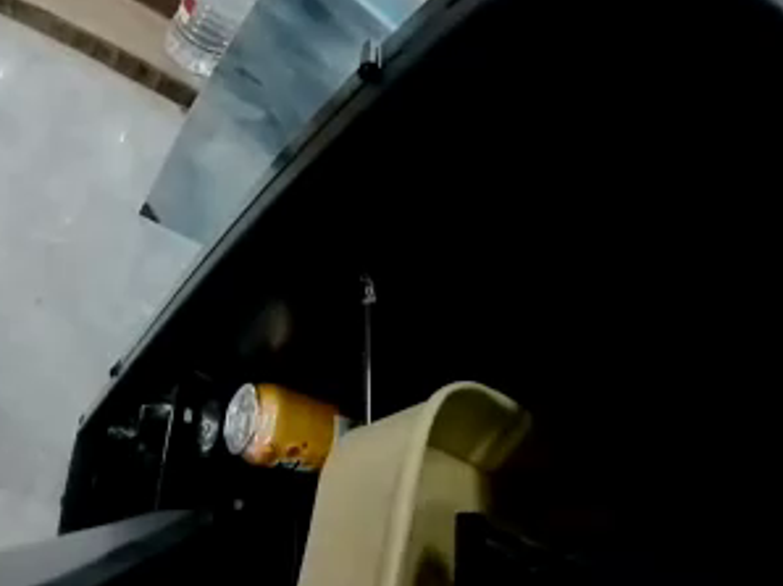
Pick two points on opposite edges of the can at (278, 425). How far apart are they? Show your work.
Real size ~ 5.8 cm
Endpoints: (269, 465), (288, 389)
Apparent size = sqrt((288 - 269)**2 + (465 - 389)**2) = 78 px
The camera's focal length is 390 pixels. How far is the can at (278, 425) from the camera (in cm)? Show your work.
Depth = focal length * real size / apparent size = 390 * 5.8 / 78 = 29.0 cm
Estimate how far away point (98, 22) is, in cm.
103.3
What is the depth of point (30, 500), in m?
0.660
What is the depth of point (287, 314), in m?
0.217
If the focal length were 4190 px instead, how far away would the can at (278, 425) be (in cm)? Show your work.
Depth = focal length * real size / apparent size = 4190 * 5.8 / 78 = 311.6 cm
